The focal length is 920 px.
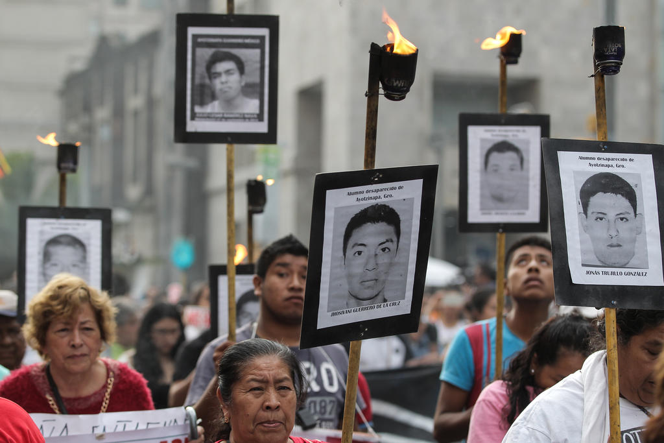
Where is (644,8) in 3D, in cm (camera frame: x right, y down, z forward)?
(786, -537, 2309)

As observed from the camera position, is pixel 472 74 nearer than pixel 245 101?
No

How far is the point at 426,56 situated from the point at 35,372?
20857mm

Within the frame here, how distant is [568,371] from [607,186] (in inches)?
39.2

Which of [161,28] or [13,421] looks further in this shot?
[161,28]

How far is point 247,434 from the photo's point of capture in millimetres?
2775

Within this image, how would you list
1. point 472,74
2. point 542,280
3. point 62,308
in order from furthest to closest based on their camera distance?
point 472,74 → point 542,280 → point 62,308

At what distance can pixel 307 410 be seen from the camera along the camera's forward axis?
383 cm

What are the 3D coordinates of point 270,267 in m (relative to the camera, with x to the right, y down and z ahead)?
(-0.29, 0.21, 4.23)

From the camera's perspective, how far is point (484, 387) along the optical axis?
4.21 metres

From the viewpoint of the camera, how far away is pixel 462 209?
452cm

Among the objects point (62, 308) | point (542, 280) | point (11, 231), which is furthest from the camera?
point (11, 231)

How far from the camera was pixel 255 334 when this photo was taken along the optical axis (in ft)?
13.7

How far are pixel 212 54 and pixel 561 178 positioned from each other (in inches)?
80.9

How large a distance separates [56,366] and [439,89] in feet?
74.2

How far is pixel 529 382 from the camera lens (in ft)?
11.3

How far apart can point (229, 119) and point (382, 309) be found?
1555 mm

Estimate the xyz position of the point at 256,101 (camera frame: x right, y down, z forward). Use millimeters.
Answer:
(-342, -543, 4148)

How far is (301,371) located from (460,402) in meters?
1.37

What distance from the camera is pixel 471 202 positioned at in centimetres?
454

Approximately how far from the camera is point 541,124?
15.0 ft

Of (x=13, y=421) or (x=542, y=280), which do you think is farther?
(x=542, y=280)

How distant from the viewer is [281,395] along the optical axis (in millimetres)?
2838
